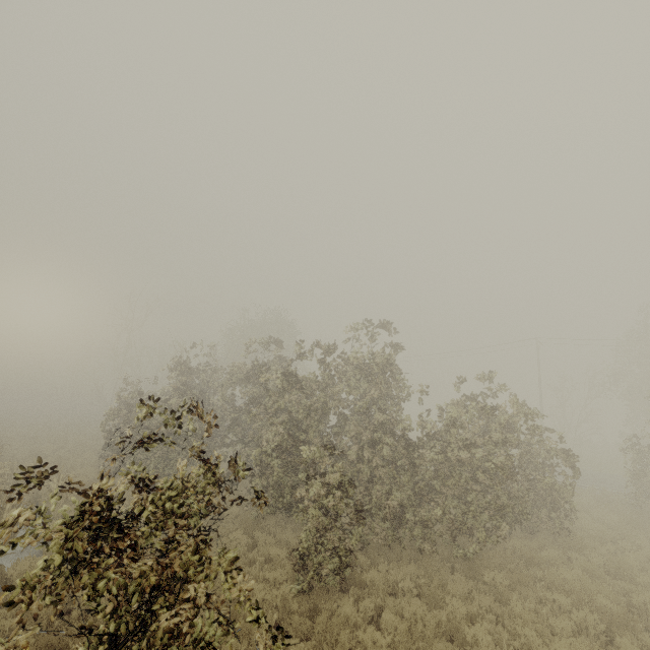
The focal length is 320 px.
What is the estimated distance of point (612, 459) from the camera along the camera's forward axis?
99.7 feet

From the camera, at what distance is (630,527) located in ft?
42.4

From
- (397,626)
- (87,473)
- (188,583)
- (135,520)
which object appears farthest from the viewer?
(87,473)

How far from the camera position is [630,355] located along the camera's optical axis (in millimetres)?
29547

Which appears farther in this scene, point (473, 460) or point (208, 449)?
point (208, 449)

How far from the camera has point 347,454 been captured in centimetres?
1062

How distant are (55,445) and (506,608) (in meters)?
25.4

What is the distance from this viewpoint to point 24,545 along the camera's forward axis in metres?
2.41

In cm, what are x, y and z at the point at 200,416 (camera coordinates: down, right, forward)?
(104, -140, 366)

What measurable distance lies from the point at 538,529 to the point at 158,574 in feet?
48.0

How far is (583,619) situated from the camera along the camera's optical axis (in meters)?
7.43

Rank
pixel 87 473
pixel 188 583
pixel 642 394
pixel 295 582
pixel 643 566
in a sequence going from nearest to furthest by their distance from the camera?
pixel 188 583, pixel 295 582, pixel 643 566, pixel 87 473, pixel 642 394

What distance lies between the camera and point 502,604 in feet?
26.1

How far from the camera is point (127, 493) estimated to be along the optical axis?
44.1ft

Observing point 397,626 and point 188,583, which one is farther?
point 397,626

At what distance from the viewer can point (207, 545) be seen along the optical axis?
3.29 m

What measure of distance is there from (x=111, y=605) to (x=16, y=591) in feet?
2.38

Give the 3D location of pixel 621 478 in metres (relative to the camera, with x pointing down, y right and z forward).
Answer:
(10.64, 20.48, 22.48)

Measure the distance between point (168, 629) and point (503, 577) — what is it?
993 cm

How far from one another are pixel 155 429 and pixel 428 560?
36.7ft

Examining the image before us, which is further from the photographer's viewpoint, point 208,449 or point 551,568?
point 208,449
